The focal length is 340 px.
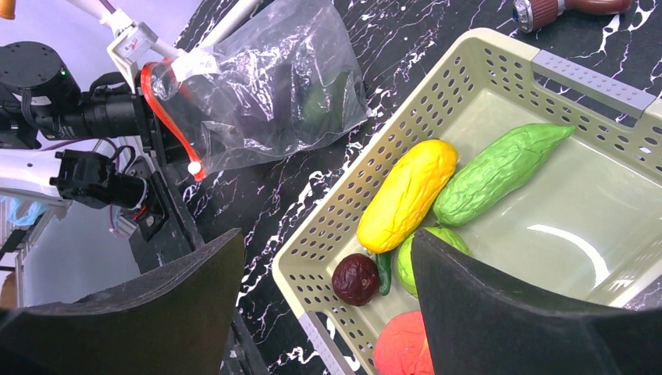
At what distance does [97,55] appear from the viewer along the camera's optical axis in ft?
2.414

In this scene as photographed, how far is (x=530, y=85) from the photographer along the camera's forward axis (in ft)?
0.928

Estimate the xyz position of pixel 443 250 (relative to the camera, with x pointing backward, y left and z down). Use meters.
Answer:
(-0.113, -0.038, 0.020)

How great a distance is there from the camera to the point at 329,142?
432 mm

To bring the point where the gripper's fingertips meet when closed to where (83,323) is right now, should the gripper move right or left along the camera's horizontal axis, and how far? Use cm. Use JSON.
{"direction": "left", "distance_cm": 3.7}

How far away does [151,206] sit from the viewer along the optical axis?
634mm

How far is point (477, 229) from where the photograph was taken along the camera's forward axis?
318mm

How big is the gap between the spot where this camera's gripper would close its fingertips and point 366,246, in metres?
0.175

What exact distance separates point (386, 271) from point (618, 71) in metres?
0.272

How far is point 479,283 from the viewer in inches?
3.35

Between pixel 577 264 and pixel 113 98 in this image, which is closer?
pixel 577 264

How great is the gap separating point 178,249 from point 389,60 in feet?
1.460

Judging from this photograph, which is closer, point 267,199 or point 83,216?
point 267,199

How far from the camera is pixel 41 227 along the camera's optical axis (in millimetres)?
918

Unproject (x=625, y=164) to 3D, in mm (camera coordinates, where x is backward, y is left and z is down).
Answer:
(-270, -237, -21)

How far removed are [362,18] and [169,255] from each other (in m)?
0.487

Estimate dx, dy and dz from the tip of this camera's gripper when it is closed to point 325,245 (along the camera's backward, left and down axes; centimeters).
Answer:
(-21.9, 0.5, 4.0)

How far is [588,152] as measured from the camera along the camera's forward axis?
28.6cm

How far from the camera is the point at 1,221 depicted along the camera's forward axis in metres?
0.969

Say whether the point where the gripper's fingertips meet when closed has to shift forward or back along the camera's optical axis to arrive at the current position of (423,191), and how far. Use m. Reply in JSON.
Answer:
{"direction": "forward", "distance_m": 0.147}

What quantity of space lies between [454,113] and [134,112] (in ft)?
1.211

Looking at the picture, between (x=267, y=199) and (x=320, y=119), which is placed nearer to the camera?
(x=320, y=119)

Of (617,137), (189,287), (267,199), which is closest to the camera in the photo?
(189,287)

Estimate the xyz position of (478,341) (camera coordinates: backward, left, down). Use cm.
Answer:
(-8.0, -3.5, 3.6)

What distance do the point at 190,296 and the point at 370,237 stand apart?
0.232 m

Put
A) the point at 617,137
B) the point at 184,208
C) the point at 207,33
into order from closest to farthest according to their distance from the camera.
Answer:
the point at 617,137 < the point at 184,208 < the point at 207,33

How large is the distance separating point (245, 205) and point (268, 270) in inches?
4.28
